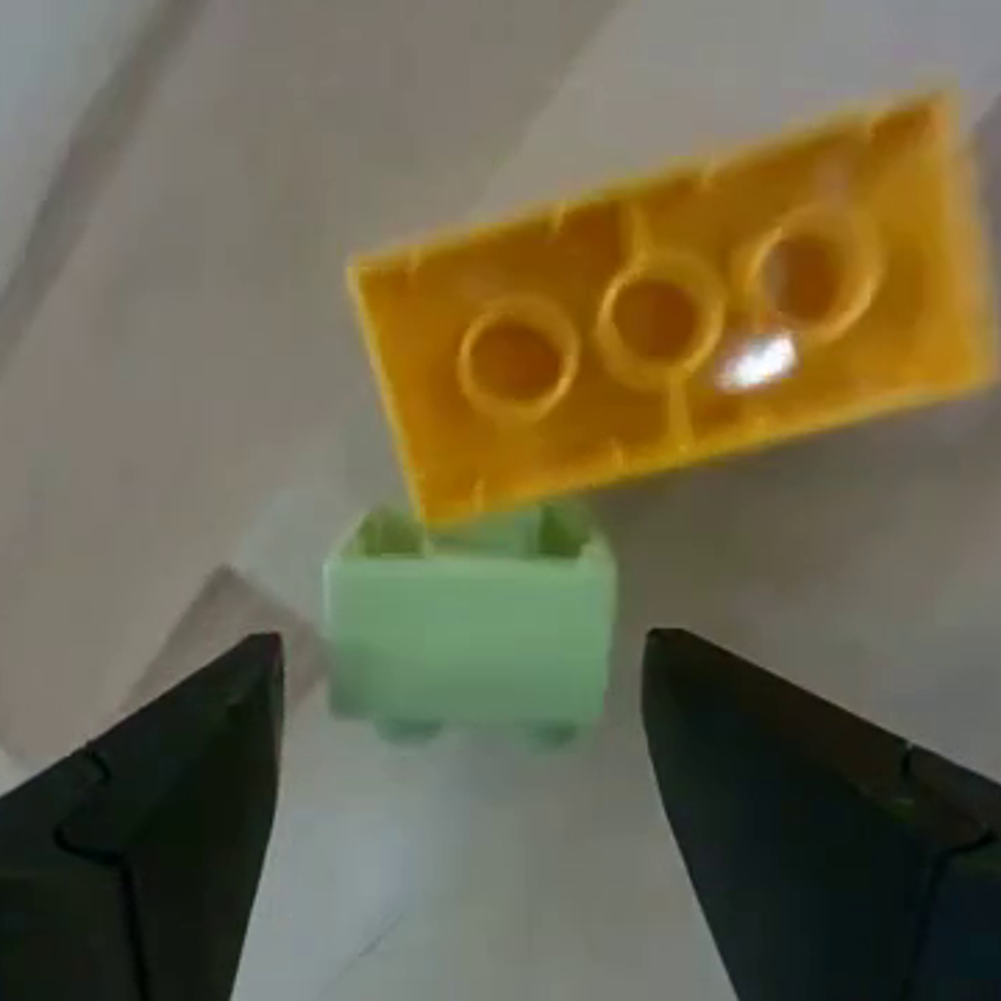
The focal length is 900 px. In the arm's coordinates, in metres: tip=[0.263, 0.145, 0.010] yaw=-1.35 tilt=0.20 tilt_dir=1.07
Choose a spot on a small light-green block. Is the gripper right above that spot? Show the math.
Small light-green block: at (471, 627)
Where the gripper would land: (471, 665)
Error right in the picture ≈ 0.000 m
Error up in the picture ≈ 0.008 m
Picture right, in the arm's axes = (cos(yaw), sin(yaw)) = (cos(-1.35), sin(-1.35)) = (0.219, -0.976)
Picture up, in the arm's axes = (-sin(yaw), cos(yaw)) = (0.976, 0.219)
Move = error right · picture right + error up · picture up = 0.000 · (0.219, -0.976) + 0.008 · (0.976, 0.219) = (0.008, 0.002) m
Goal = tip + move = (0.263, 0.145) + (0.008, 0.002) = (0.271, 0.147) m
Length of the move = √(0.008² + 0.002²) = 0.008 m
Lined up (within 0.02 m)? 0.008 < 0.02, so yes
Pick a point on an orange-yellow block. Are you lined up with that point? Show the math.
Orange-yellow block: at (688, 307)
Where the gripper would land: (471, 665)
Error right in the picture ≈ 0.023 m
Error up in the picture ≈ 0.042 m
Picture right, in the arm's axes = (cos(yaw), sin(yaw)) = (cos(-1.35), sin(-1.35)) = (0.219, -0.976)
Picture up, in the arm's axes = (-sin(yaw), cos(yaw)) = (0.976, 0.219)
Move = error right · picture right + error up · picture up = 0.023 · (0.219, -0.976) + 0.042 · (0.976, 0.219) = (0.046, -0.013) m
Goal = tip + move = (0.263, 0.145) + (0.046, -0.013) = (0.309, 0.132) m
Length of the move = √(0.046² + (-0.013)²) = 0.048 m
Lined up (within 0.02 m)? 0.048 ≥ 0.02, so no
